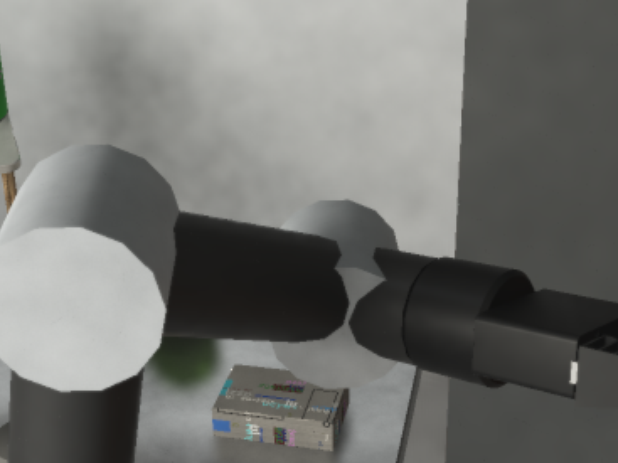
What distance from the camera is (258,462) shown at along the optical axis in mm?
1006

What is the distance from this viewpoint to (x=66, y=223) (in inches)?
20.13

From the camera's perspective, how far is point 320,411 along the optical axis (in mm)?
1020

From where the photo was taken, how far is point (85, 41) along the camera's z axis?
1.355 m

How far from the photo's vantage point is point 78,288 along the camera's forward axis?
0.521 m

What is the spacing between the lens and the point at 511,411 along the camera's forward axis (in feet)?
7.611

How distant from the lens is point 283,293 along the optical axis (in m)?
0.649

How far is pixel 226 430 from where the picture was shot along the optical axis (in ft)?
3.389

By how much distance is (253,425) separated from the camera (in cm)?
102.4
